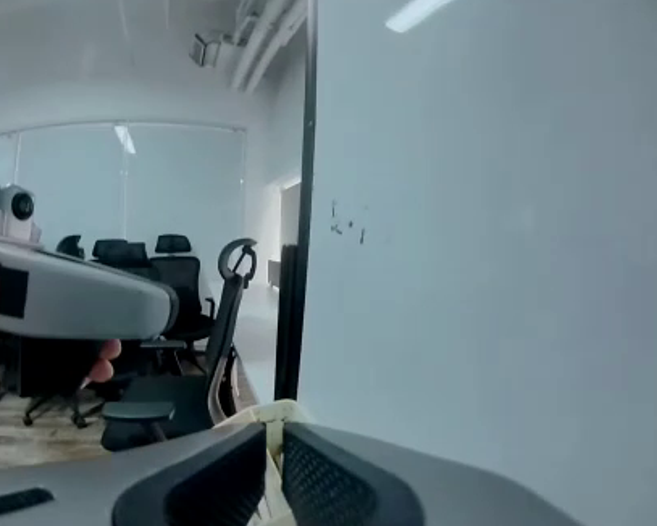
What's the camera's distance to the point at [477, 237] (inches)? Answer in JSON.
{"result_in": 4.0}
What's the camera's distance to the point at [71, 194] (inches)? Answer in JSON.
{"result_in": 59.6}
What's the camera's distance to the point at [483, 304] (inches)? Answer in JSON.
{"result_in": 3.8}
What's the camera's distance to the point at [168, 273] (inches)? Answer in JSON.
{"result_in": 72.8}
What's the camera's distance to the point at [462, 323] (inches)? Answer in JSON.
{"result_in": 4.1}
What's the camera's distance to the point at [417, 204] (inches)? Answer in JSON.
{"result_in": 5.1}
